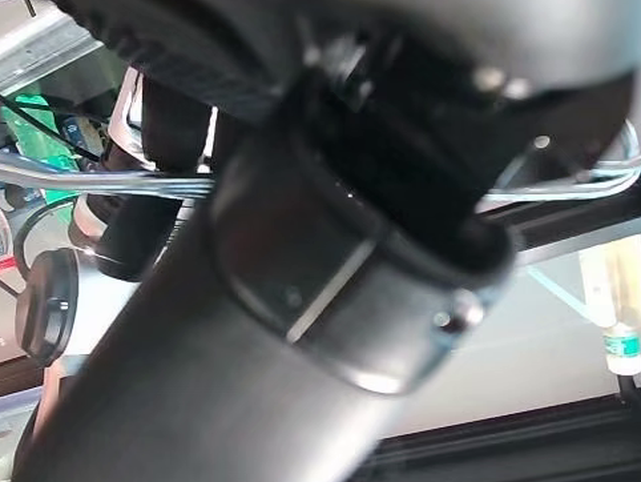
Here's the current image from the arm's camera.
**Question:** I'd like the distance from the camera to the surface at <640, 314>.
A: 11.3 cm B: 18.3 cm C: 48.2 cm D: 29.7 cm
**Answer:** C

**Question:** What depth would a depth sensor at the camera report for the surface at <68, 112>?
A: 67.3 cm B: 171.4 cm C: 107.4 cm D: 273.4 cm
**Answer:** A

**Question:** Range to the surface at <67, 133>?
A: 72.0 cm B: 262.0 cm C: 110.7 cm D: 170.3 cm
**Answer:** A

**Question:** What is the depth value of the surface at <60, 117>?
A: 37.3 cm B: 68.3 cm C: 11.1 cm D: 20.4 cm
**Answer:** B

